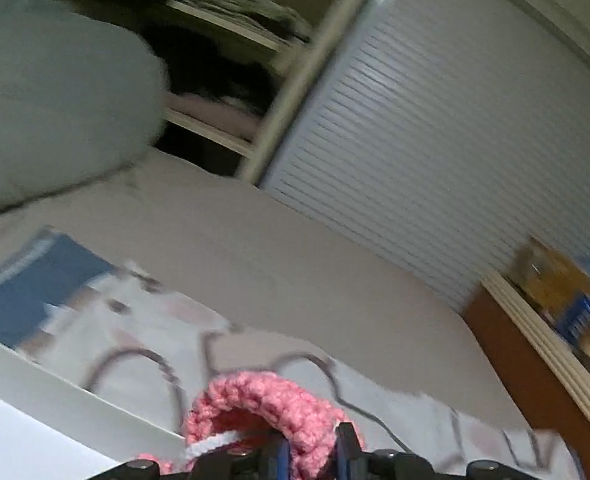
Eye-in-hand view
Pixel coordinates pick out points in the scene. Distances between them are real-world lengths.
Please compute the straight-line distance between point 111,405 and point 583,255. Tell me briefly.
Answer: ~1283 mm
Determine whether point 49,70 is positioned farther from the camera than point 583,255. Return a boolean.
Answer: false
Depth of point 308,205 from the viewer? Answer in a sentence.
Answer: Point 308,205 sits about 1156 mm away.
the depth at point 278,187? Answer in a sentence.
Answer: It's roughly 1149 mm from the lens.
